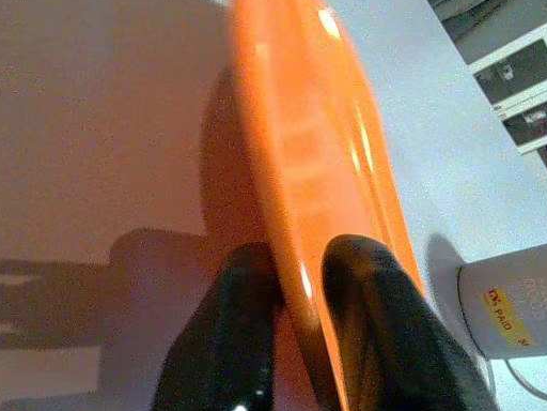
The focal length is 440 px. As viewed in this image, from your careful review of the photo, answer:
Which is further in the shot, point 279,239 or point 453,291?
point 453,291

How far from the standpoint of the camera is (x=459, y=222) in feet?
1.174

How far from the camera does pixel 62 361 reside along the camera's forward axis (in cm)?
9.6

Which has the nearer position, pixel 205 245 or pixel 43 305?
pixel 43 305

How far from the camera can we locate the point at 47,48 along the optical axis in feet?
0.393

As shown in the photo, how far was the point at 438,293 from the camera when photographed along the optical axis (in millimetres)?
276

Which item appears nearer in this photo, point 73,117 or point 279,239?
point 279,239

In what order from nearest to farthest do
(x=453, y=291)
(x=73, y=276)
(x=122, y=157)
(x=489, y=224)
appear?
(x=73, y=276), (x=122, y=157), (x=453, y=291), (x=489, y=224)

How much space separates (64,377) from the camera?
95 millimetres

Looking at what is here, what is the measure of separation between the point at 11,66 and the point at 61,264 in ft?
0.172

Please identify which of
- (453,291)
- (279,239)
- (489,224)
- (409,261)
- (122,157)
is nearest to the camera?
(279,239)

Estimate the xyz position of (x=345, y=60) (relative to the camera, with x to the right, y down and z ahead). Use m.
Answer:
(0.040, -0.081, 0.245)

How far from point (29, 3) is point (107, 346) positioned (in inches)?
3.75

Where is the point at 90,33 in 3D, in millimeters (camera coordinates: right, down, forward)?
(-56, -52, 132)

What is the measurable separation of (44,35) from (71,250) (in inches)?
2.42

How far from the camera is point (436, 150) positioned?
37.6 cm

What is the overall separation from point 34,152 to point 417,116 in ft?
1.054

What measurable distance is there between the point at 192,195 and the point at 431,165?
0.264m

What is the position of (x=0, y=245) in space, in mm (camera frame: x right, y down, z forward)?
(-60, 9, 95)

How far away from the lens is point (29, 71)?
0.114 m

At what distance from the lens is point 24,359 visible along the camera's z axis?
0.091 meters

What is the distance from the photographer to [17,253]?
0.318 ft

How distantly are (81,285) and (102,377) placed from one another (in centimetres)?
2.2
